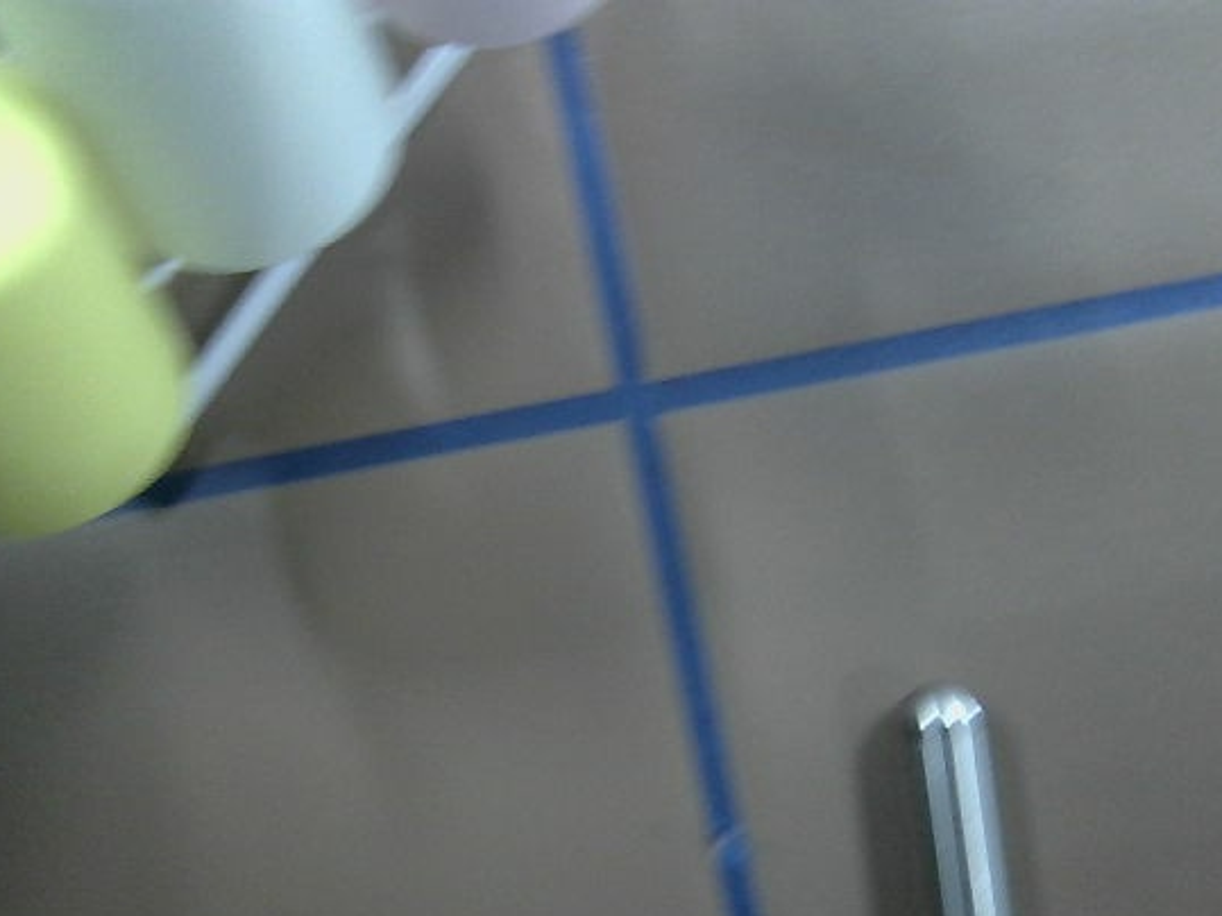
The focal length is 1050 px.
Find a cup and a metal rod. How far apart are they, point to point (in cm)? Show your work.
Cup: at (44, 368), depth ≈ 17.9 cm
Metal rod: at (951, 724), depth ≈ 30.0 cm
Offset in the image plane ≈ 20.8 cm
Depth offset = 30.0 - 17.9 = 12.1 cm
Distance = √(offset in the image plane² + depth offset²) = √(20.8² + 12.1²) = 24.1 cm
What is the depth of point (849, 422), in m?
0.304
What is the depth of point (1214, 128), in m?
0.298
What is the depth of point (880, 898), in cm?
30.7
